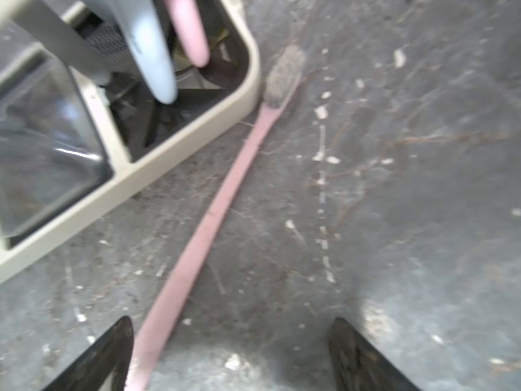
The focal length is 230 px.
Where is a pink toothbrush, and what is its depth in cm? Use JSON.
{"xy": [196, 53], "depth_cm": 8.9}
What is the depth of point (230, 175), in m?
0.106
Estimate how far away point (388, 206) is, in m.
0.095
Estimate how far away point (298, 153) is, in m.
0.102
